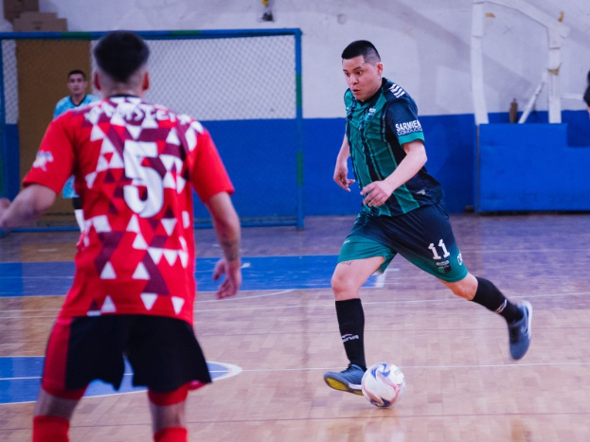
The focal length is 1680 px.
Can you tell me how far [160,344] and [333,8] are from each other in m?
24.9

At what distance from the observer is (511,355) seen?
10.8 meters

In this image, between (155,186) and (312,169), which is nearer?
(155,186)

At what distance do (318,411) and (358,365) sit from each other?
416 millimetres

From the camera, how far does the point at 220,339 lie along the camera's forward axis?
12.9 meters

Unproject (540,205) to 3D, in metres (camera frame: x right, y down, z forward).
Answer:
(4.23, -0.26, 28.99)

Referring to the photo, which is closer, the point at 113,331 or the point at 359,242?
the point at 113,331

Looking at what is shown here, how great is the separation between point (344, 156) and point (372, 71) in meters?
1.33

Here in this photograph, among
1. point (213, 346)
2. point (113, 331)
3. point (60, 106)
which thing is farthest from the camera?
point (60, 106)

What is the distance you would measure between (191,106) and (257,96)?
1199 mm

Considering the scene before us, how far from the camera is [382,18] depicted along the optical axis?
1185 inches

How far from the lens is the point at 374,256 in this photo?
9846 mm

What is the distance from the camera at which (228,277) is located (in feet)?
20.3

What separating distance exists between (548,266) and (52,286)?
217 inches

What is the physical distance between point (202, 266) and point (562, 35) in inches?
421

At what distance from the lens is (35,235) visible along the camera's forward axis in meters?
27.4

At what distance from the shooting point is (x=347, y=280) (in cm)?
967

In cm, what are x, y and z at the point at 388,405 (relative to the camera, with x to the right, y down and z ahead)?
(52, 103, 935)

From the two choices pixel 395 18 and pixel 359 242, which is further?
pixel 395 18

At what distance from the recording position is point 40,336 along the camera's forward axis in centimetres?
1333

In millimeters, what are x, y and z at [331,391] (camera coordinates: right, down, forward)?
(223, 1028, 10123)

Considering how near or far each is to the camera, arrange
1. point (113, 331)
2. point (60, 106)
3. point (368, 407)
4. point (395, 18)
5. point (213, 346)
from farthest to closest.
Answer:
point (395, 18), point (60, 106), point (213, 346), point (368, 407), point (113, 331)

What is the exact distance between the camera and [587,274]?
17618 mm
